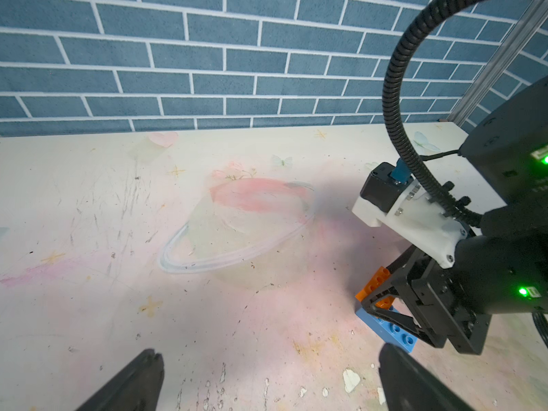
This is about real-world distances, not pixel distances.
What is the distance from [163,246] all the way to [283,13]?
40.0cm

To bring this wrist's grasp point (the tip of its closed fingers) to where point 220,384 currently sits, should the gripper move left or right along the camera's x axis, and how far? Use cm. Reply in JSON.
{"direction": "left", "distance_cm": 5.1}

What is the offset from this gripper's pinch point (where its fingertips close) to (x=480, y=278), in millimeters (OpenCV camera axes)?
(140, -10, 62)

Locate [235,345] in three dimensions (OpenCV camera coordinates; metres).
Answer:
(-0.041, 0.139, 0.236)

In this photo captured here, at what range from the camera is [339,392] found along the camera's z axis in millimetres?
224

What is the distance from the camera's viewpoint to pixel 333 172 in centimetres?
44.7

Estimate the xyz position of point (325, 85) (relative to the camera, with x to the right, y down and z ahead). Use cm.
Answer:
(11.1, -24.1, 51.9)

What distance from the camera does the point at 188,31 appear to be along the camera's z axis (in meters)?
0.383

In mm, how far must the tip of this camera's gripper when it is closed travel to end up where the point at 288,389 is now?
173

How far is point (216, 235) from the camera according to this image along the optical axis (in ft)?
1.044

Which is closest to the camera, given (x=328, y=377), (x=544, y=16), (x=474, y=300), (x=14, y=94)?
(x=474, y=300)

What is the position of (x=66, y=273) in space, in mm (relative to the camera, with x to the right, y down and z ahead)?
(-239, 74, 257)

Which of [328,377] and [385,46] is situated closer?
[328,377]

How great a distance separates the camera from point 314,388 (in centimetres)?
22.3

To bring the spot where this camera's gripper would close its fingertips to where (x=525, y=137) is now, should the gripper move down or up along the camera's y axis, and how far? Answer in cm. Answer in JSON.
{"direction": "up", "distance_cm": 8.4}

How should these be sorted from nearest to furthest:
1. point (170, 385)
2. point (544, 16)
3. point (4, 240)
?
1. point (170, 385)
2. point (4, 240)
3. point (544, 16)

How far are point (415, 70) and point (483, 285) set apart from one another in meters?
0.568

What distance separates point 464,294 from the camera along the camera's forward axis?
0.165 meters

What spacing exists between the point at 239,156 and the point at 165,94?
175mm

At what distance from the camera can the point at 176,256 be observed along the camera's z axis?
0.290 meters

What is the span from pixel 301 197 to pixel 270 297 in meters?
0.172

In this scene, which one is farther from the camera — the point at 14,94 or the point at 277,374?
the point at 14,94

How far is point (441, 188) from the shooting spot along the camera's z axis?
6.03 inches

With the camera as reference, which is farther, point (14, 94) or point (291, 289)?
point (14, 94)

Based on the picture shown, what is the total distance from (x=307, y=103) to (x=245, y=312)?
445 millimetres

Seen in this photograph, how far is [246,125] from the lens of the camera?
52.9cm

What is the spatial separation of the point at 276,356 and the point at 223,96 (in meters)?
0.435
